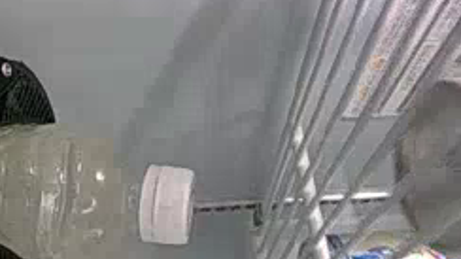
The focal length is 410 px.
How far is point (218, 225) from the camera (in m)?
0.42
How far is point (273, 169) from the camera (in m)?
0.33
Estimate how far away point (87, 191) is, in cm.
14.2
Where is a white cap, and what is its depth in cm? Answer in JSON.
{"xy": [165, 197], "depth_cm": 14.8}
